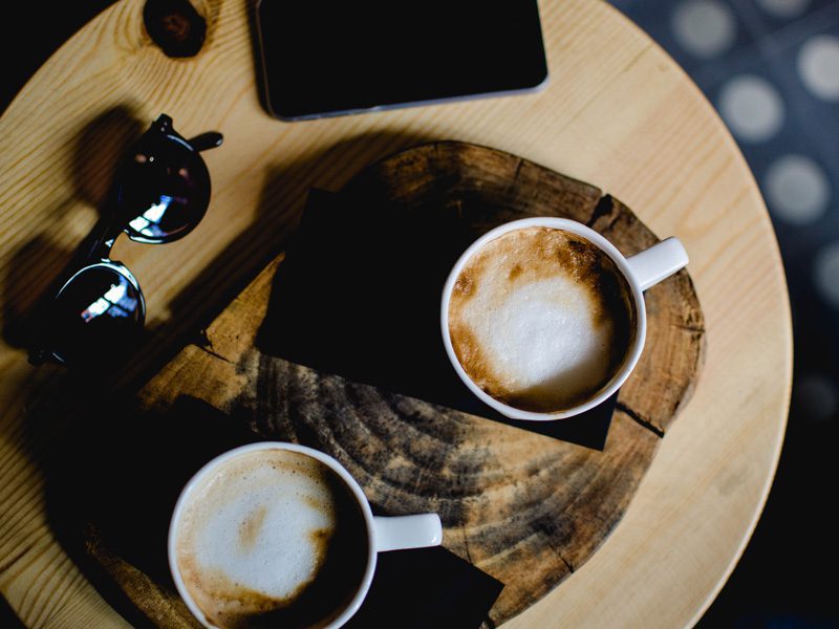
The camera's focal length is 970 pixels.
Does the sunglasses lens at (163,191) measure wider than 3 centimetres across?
yes

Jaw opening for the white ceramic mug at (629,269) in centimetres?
8.1 centimetres

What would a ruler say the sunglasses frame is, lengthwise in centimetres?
13.4 centimetres

